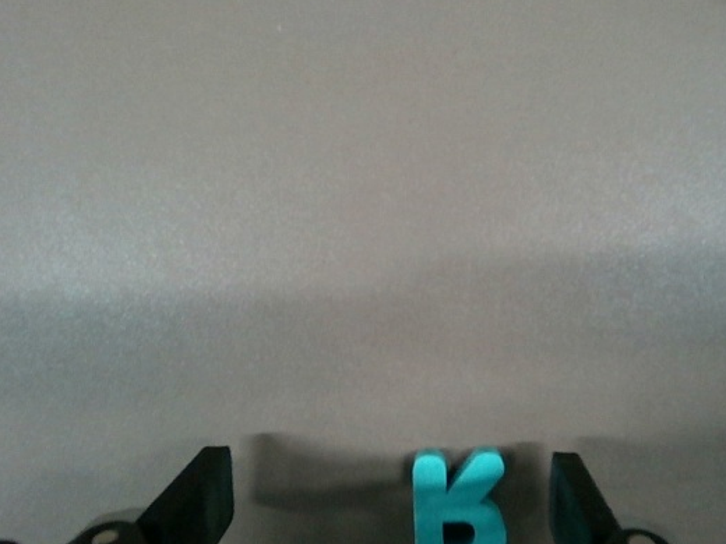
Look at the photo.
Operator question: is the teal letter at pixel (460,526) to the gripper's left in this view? Nope
